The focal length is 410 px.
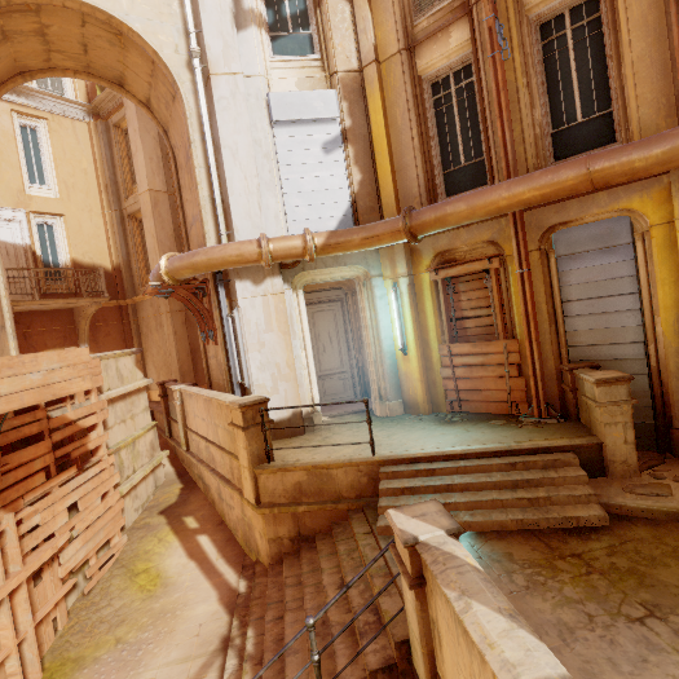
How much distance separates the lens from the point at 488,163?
798cm

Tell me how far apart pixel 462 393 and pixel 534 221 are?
370cm

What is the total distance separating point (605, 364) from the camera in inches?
282

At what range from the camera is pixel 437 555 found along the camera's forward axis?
3202 mm

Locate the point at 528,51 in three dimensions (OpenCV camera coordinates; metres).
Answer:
(3.41, -5.20, 7.25)

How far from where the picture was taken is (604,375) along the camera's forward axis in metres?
6.14

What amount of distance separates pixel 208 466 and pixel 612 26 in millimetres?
11626

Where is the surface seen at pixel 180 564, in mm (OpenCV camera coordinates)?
(-3197, 4536, 8558)

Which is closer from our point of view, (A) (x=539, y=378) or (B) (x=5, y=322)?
(A) (x=539, y=378)

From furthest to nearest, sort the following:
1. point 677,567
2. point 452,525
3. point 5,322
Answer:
point 5,322 > point 677,567 > point 452,525

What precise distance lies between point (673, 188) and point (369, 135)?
19.7ft

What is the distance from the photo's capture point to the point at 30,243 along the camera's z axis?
15.9 metres

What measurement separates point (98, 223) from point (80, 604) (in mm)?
15434

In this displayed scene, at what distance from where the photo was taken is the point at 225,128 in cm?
884

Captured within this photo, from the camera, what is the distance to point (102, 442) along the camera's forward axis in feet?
29.3

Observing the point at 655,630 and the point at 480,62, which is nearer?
the point at 655,630

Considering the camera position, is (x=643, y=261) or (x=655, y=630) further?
(x=643, y=261)

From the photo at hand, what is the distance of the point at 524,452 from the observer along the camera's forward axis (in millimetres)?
6390

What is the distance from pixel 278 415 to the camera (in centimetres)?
907

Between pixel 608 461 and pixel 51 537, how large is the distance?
30.2ft

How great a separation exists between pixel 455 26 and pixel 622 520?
9.12m

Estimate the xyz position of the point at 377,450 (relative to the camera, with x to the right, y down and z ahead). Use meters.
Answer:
(0.68, 1.97, 7.37)

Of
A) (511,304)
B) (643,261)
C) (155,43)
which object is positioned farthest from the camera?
(155,43)
